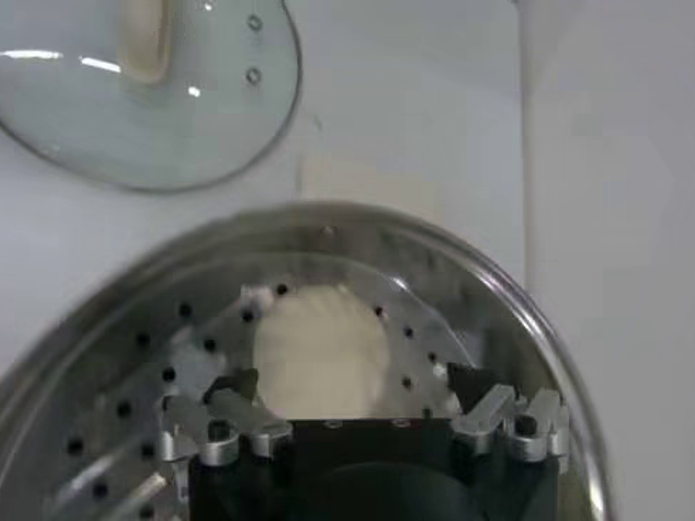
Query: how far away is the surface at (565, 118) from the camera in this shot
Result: 0.536 metres
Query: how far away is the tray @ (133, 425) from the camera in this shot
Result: 0.218 metres
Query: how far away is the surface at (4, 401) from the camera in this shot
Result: 0.143 metres
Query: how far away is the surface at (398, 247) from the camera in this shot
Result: 0.261 metres
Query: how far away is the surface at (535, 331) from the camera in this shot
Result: 0.253 metres
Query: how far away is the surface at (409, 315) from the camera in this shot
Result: 0.279 metres
